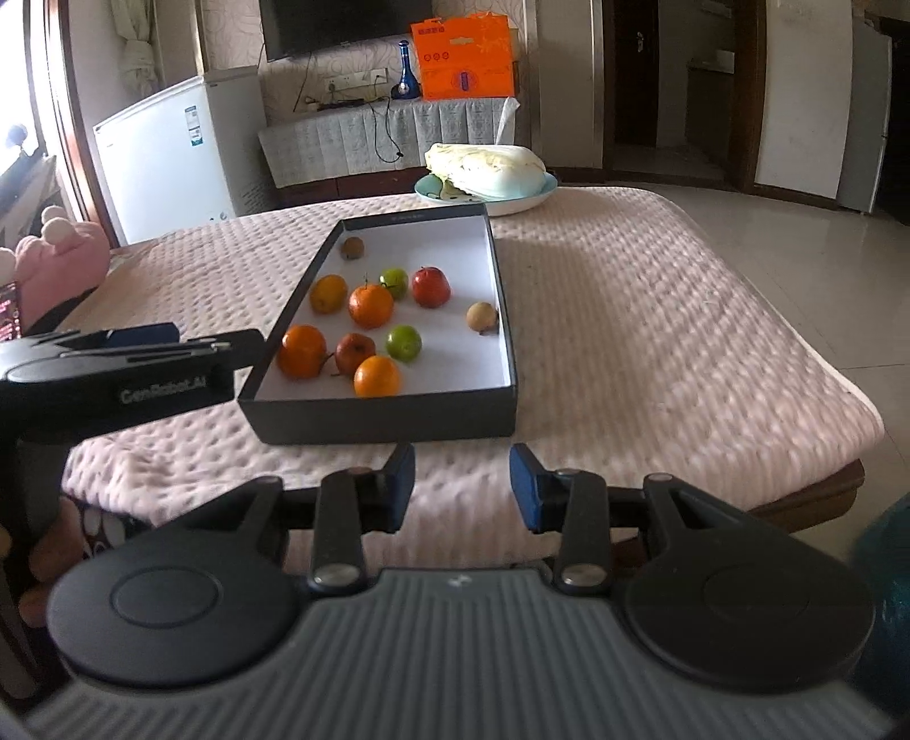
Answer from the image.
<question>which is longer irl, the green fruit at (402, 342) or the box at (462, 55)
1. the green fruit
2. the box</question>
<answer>2.</answer>
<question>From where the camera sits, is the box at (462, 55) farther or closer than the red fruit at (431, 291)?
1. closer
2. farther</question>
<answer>2.</answer>
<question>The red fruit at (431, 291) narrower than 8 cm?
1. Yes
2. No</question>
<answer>1.</answer>
